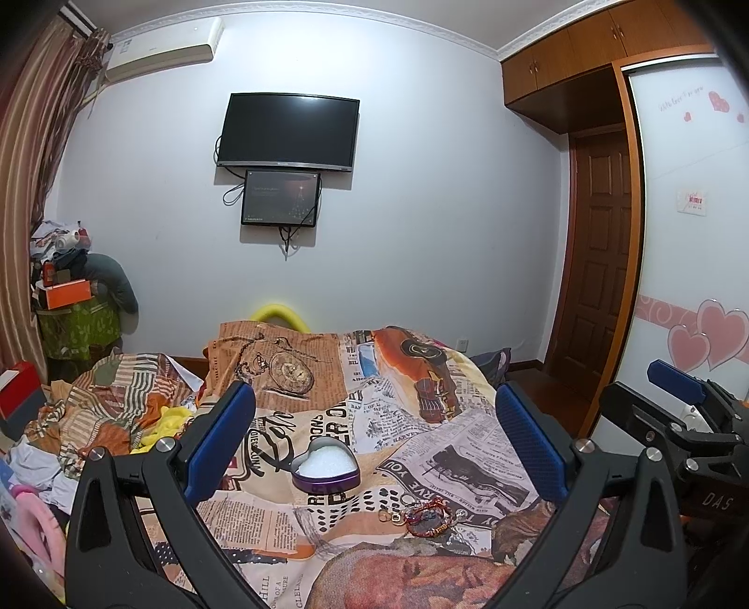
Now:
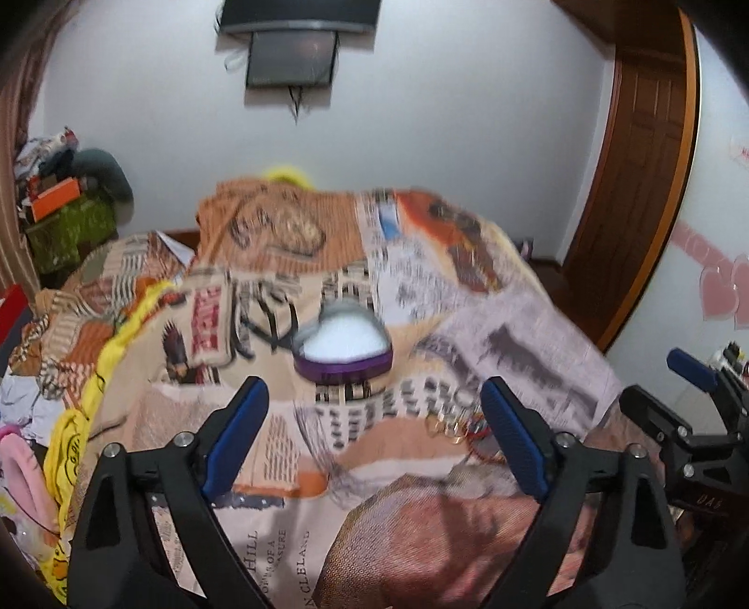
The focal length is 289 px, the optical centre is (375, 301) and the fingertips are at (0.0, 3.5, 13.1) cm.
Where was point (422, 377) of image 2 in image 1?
[378, 488]
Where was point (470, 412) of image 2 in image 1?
[410, 508]
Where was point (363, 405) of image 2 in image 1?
[340, 506]
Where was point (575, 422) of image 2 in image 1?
[496, 509]
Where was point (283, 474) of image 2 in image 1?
[287, 545]
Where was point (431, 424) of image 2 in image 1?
[382, 515]
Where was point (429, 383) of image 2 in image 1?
[382, 492]
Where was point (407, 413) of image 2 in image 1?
[367, 509]
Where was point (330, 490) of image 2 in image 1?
[317, 552]
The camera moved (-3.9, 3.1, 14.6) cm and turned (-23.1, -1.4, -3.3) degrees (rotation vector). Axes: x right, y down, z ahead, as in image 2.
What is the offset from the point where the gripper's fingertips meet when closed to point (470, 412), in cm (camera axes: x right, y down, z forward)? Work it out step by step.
In image 1: (410, 508)
Lens distortion: large, but it has little effect on this depth
Without the rotation = (410, 508) rotated by (23.1, 1.4, 3.3) degrees = (404, 367)
Parallax in x = 404 - 470 = -66 px
Pixels from centre = 404 - 375 = 29 px
Depth = (focal length * move right - pixels from centre * move ahead) / parallax = (289 * (-3.9) - 29 * 14.6) / (-66) = (-1127.1 - 423.4) / (-66) = -1550.5 / (-66) = 23.5 cm
Right of the camera: about 8.6 cm
Down from the camera: about 9.9 cm
From the fingertips = (right, down, depth) - fingertips = (8.6, 9.9, 23.5) - (0.0, 3.5, 13.1) = (8.6, 6.4, 10.4) cm
Between the fingers? no
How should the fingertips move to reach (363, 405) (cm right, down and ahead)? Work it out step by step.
In image 1: (340, 506)
Lens distortion: too large to triangulate
Depth by eye: about 25.9 cm
Right of the camera: about -1.1 cm
Down from the camera: about 9.7 cm
From the fingertips = (right, down, depth) - fingertips = (-1.1, 9.7, 25.9) - (0.0, 3.5, 13.1) = (-1.1, 6.2, 12.8) cm
Between the fingers? no
